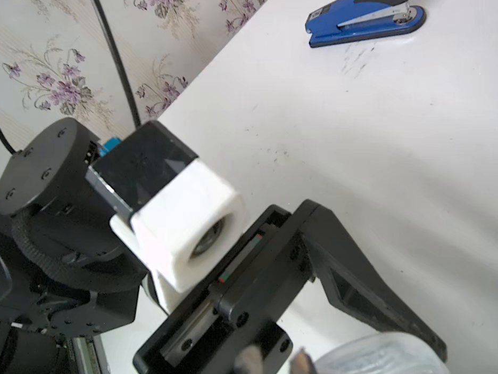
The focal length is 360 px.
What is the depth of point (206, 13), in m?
0.701
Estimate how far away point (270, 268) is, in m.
0.177
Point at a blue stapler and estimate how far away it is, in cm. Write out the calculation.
Location: (369, 14)
Opposite edges: (310, 37), (408, 0)
Size in pixels = √((408 − 310)² + (37 − 0)²) = 105 px
Physical size ≈ 13.6 cm
Distance = focal length × physical size / size in pixels = 360 × 13.6 / 105 = 46.6 cm
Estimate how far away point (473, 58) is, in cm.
37.7
